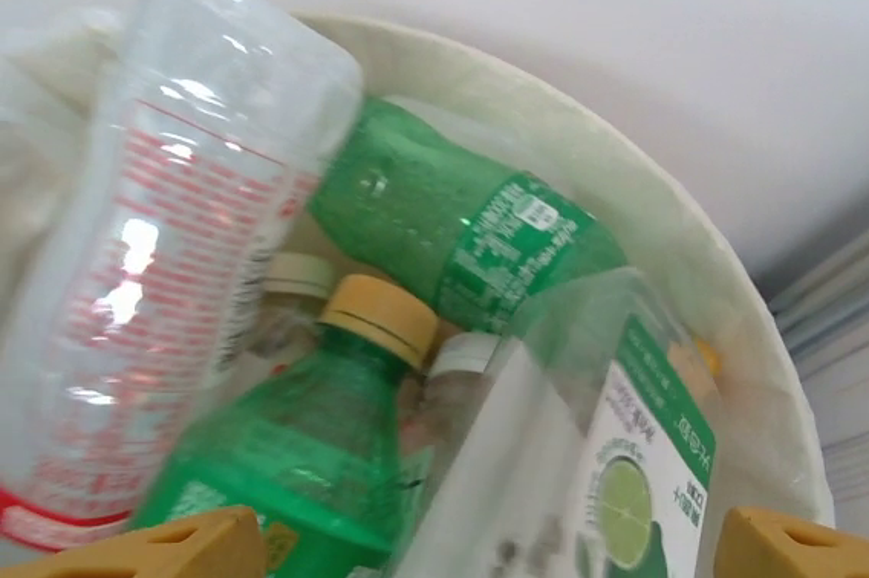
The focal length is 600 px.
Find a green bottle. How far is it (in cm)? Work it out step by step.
Location: (300, 451)
Edges: (195, 423), (401, 529)
Span in the image = sqrt((401 - 195)^2 + (529 - 423)^2) = 232 px
Actual span: about 5.7 cm
Depth = focal length * actual span / span in the image = 600 * 5.7 / 232 = 14.7 cm
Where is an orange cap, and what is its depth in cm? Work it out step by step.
Location: (372, 308)
Edges: (334, 292), (432, 339)
Span in the image = sqrt((432 - 334)^2 + (339 - 292)^2) = 109 px
Actual span: about 3.0 cm
Depth = focal length * actual span / span in the image = 600 * 3.0 / 109 = 16.5 cm
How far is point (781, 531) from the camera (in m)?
0.08
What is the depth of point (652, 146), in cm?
52.0
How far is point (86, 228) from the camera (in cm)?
13.1
